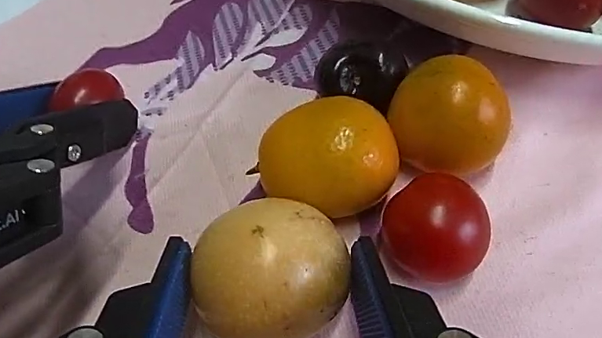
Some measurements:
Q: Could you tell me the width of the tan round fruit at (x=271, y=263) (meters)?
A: 0.04 meters.
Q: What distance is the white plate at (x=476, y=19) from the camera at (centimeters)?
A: 14 centimeters.
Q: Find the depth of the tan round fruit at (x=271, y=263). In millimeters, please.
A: 102 millimeters.
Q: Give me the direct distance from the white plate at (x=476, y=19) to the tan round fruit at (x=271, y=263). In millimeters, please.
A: 101 millimeters.
